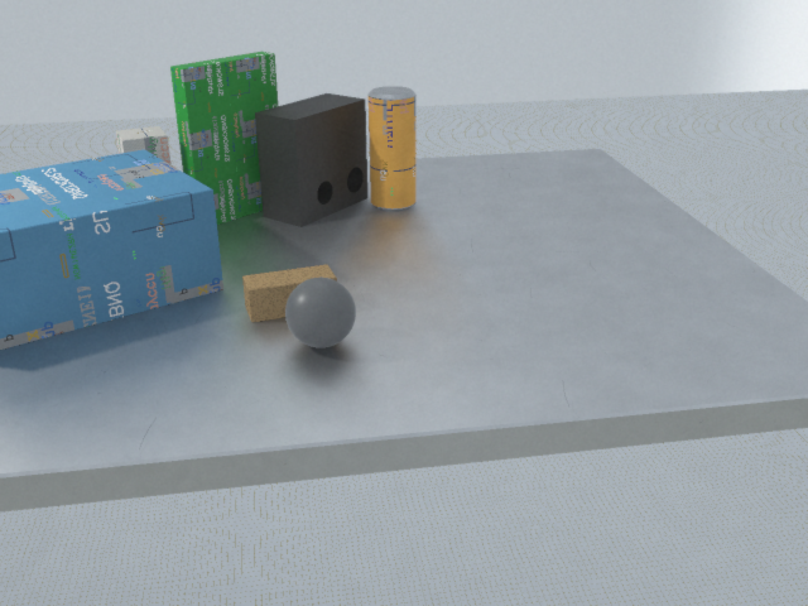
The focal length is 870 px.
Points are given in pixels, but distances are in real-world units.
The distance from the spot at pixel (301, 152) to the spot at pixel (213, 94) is 10.8 cm.
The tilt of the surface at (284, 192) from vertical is 0°.
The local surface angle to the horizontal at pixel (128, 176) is 0°.
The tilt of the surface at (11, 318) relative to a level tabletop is 90°.
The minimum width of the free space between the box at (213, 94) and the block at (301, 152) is 1.0 cm.
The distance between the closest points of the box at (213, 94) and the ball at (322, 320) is 27.8 cm.
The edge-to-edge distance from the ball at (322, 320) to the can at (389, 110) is 29.3 cm.
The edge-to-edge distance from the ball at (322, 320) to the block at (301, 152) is 24.7 cm.
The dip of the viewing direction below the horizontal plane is 26°.
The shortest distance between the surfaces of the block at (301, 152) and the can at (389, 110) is 1.3 cm.
